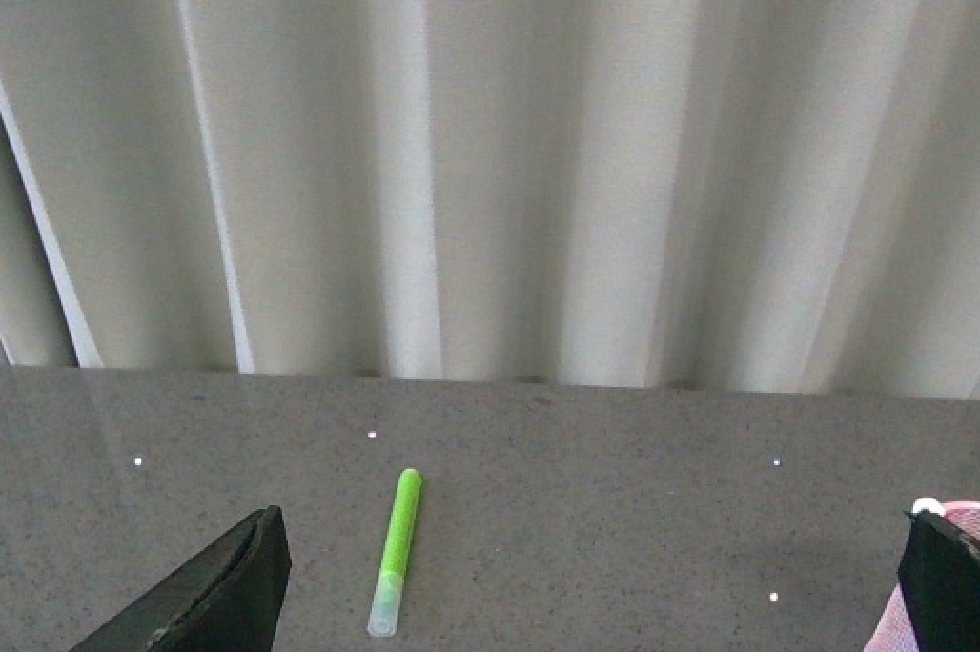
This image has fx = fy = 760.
Fingertips to the pink cup, what's the distance?
(A) 2.1 centimetres
(B) 4.5 centimetres
(C) 0.5 centimetres
(D) 1.0 centimetres
Answer:
(B) 4.5 centimetres
How far do the fingertips need to slide left or right to match up with the lime-green marker?
(A) right: 8.3 centimetres
(B) left: 8.3 centimetres
Answer:
(B) left: 8.3 centimetres
Up or down in the image to point at the lime-green marker?
(A) up
(B) down
Answer:
(B) down
distance camera the lime-green marker
(A) 46.7 centimetres
(B) 31.3 centimetres
Answer:
(A) 46.7 centimetres
